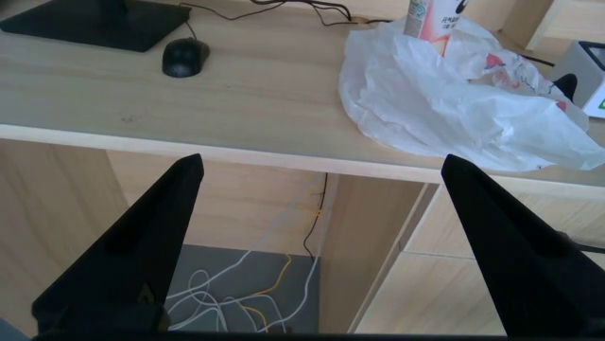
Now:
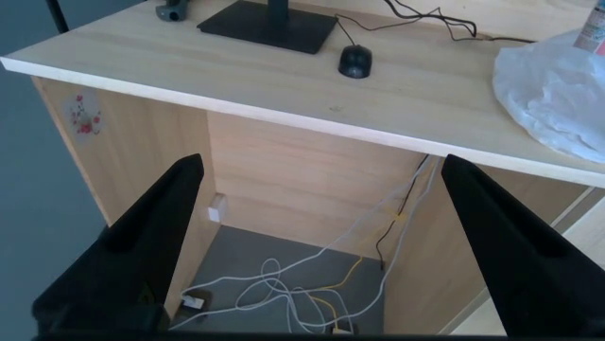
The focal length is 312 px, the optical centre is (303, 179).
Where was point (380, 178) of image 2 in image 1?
[292, 175]
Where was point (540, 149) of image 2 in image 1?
[366, 145]
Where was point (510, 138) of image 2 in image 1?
[335, 135]
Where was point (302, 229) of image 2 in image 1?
[229, 235]
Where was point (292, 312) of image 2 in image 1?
[222, 325]
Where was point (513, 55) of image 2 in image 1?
[360, 38]
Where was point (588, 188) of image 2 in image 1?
[422, 184]
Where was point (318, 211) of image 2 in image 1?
[239, 215]
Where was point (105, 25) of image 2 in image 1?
out of view
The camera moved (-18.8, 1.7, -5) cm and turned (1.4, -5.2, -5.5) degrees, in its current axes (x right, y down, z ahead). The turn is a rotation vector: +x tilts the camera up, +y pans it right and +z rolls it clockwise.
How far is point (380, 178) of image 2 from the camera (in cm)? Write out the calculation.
Same point in image 1: (292, 175)
Lens distortion: small
Without the rotation = (292, 175) rotated by (-1.4, 5.2, 5.5) degrees = (320, 183)
Disparity in x = 320 - 380 = -60 px
Pixels from centre = 320 - 303 = 17 px
Depth = (focal length * move right - pixels from centre * move ahead) / disparity = (312 * (-18.8) - 17 * (-5)) / (-60) = (-5865.6 - (-85)) / (-60) = -5780.6 / (-60) = 96.3 cm
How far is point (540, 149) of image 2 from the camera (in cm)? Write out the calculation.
Same point in image 1: (366, 145)
Lens distortion: small
Without the rotation = (366, 145) rotated by (-1.4, 5.2, 5.5) degrees = (399, 160)
Disparity in x = 399 - 540 = -141 px
Pixels from centre = 399 - 303 = 96 px
Depth = (focal length * move right - pixels from centre * move ahead) / disparity = (312 * (-18.8) - 96 * (-5)) / (-141) = (-5865.6 - (-480)) / (-141) = -5385.6 / (-141) = 38.2 cm
